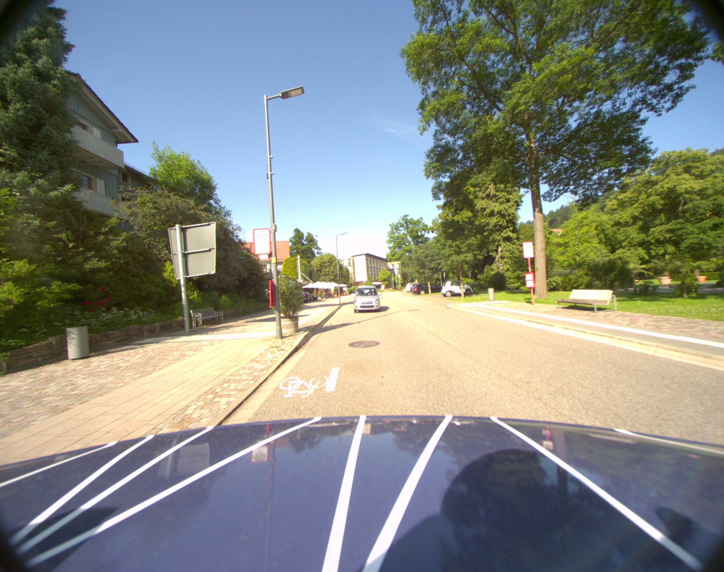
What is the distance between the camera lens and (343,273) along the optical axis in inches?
2488

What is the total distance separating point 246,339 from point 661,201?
7131 cm

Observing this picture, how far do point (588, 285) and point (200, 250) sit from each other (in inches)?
910

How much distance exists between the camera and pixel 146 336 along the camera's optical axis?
9057mm

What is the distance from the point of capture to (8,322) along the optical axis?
608cm

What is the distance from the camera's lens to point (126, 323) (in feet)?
28.8

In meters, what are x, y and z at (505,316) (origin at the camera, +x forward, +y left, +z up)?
(10.72, -5.98, -1.15)

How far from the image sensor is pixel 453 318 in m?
12.1

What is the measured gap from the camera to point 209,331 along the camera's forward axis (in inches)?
422

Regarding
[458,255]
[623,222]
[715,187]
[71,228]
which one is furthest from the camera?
[623,222]

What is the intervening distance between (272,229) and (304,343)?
3514 millimetres

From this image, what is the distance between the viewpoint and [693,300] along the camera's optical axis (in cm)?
1021

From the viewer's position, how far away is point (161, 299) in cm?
1104

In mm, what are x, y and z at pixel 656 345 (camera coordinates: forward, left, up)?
(5486, -6328, -1209)

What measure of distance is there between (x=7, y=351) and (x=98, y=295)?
3263mm

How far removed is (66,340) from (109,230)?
504 cm

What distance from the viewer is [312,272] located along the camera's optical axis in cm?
6021

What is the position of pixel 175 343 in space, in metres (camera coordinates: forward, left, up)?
(8.56, 6.33, -1.84)

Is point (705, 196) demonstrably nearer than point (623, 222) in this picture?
Yes

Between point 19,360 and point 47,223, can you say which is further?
point 47,223

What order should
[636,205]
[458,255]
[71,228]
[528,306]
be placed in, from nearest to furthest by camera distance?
1. [71,228]
2. [528,306]
3. [458,255]
4. [636,205]

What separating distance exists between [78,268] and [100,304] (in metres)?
1.38

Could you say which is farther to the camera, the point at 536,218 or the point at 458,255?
the point at 458,255
